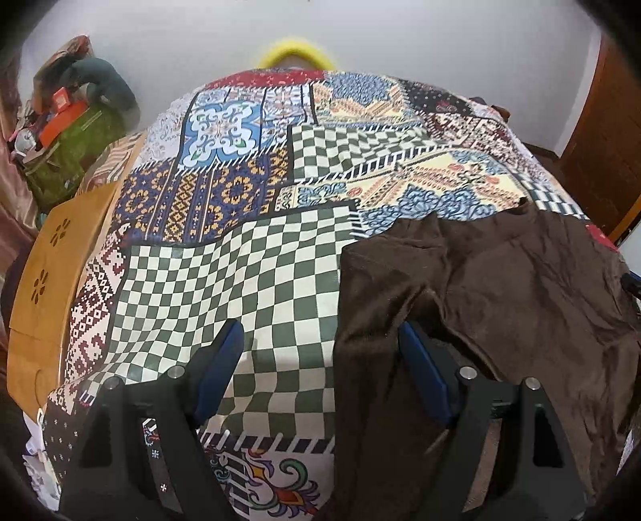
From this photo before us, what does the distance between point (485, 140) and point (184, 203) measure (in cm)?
48.5

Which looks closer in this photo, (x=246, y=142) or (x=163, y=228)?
(x=163, y=228)

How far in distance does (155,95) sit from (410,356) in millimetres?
1468

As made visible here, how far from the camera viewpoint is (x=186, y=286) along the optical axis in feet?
0.73

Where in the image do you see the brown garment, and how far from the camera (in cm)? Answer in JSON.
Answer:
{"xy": [521, 289], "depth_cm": 11.6}

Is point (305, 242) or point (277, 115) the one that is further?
point (277, 115)

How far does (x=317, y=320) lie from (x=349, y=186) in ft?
0.49

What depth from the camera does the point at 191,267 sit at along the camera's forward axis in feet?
0.77

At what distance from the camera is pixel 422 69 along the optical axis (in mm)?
903

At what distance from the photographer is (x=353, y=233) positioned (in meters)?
0.18

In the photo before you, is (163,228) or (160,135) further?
(160,135)

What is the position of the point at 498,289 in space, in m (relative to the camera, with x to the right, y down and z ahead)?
(0.105, 0.018, 0.117)

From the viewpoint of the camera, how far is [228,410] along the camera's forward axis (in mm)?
119

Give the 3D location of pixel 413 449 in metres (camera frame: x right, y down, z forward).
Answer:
(0.041, 0.085, 0.080)

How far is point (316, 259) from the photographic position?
0.552 feet

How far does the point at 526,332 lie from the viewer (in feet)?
0.33

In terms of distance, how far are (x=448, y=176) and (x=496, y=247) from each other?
4.04 inches

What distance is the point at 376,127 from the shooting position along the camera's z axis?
0.31 m
